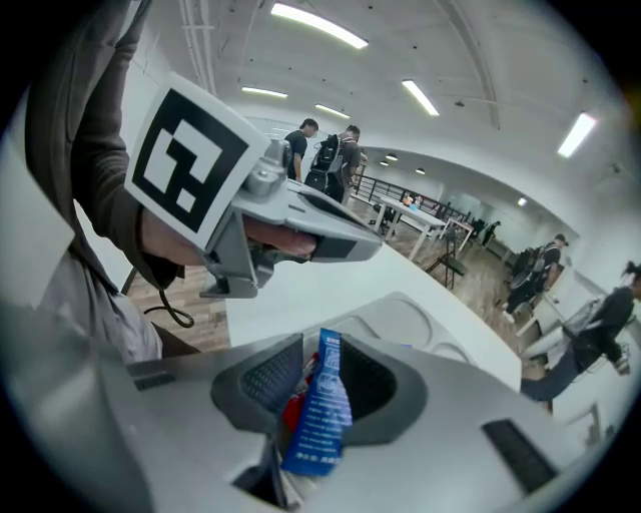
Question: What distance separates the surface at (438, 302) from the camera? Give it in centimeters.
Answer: Around 37.8 centimeters

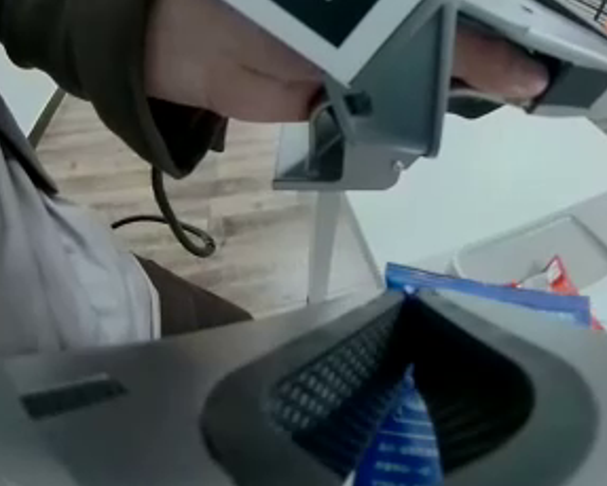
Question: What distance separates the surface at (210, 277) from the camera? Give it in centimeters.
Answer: Around 117.1 centimeters

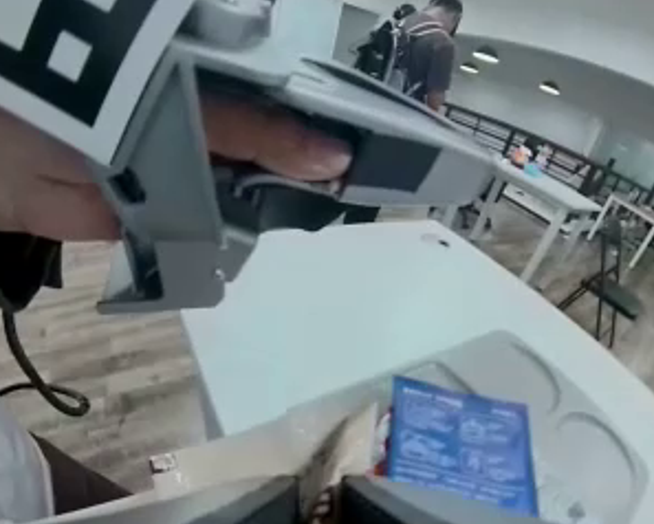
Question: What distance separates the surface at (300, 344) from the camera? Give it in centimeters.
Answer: Around 36.6 centimeters

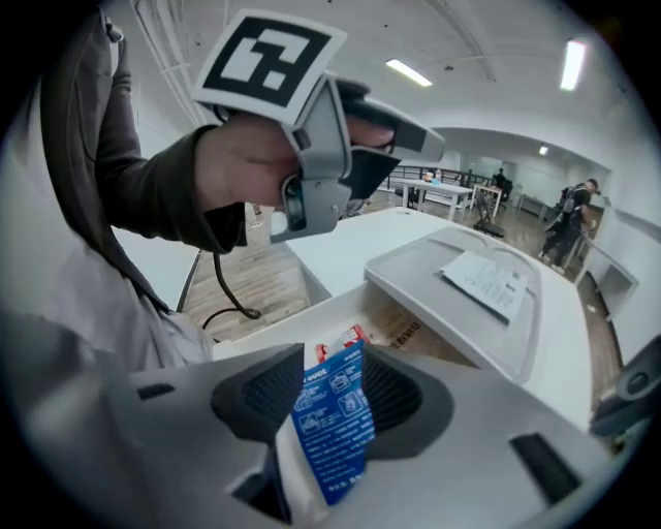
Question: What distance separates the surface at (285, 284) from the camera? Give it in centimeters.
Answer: Around 151.6 centimeters

